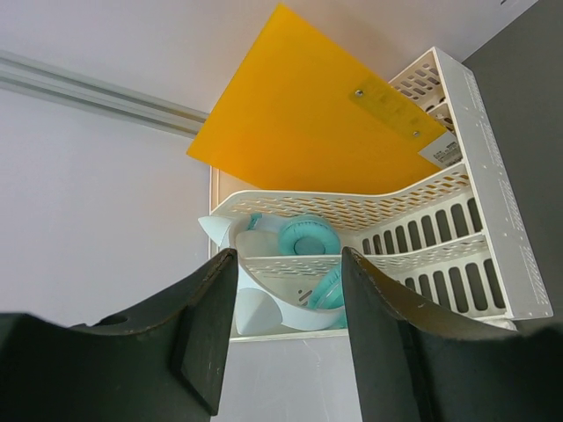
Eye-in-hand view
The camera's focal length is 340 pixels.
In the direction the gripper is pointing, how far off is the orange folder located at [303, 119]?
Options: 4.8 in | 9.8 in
9.8 in
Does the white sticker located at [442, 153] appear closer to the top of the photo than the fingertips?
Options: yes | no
yes
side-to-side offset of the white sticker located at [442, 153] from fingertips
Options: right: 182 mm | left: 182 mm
right: 182 mm
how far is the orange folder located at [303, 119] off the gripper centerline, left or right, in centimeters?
right: 1.7 cm
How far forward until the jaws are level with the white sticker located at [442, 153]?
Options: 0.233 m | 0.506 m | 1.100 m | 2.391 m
0.233 m
